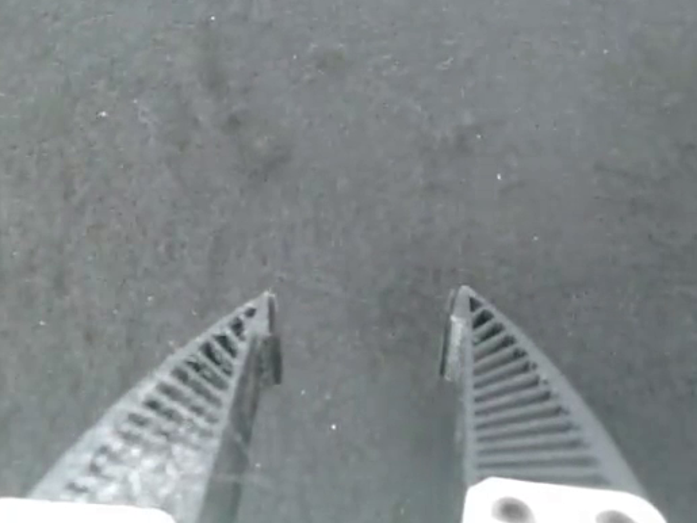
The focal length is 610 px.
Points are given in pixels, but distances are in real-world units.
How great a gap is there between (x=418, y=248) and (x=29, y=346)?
4.53 inches

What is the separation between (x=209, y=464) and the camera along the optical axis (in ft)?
0.29

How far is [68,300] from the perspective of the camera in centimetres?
18.0

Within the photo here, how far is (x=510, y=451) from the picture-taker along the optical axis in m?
0.09

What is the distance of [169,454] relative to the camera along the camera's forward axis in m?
0.09

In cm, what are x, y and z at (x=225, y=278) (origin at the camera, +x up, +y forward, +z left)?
(-0.5, 17.7, 3.6)

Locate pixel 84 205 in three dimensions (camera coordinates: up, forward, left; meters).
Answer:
(0.017, 0.188, 0.081)

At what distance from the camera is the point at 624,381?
161 millimetres

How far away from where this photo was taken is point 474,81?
189 millimetres

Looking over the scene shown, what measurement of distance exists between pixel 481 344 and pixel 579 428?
0.03 meters

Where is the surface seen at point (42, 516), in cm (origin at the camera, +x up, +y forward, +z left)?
(-3.1, 7.6, 3.7)

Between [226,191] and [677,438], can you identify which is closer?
[677,438]

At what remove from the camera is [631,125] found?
0.18 meters

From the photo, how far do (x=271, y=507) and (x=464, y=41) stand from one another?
147mm

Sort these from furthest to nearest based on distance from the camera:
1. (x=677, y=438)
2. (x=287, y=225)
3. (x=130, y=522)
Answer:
(x=287, y=225), (x=677, y=438), (x=130, y=522)

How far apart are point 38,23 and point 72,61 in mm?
22

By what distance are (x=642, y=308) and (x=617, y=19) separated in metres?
0.09

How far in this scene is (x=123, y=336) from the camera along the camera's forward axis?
17.5cm

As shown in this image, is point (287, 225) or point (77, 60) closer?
point (287, 225)

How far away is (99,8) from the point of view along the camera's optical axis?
0.21m

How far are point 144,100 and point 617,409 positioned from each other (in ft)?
0.54

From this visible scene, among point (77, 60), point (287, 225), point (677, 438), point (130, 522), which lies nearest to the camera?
point (130, 522)

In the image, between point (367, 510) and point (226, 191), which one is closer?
point (367, 510)
